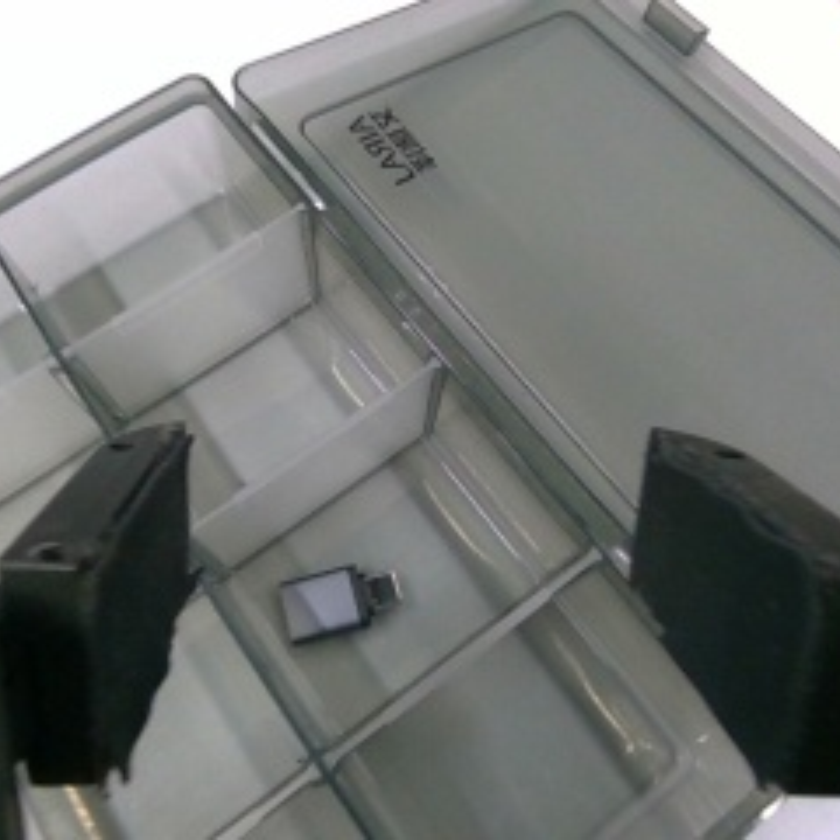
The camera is 181 mm above the work surface.
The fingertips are 73 mm off the work surface.
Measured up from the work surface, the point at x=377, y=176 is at 15 mm.
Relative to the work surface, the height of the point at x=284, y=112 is 25 mm.
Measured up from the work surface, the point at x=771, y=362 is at 0 mm.
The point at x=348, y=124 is 18 mm above the work surface.
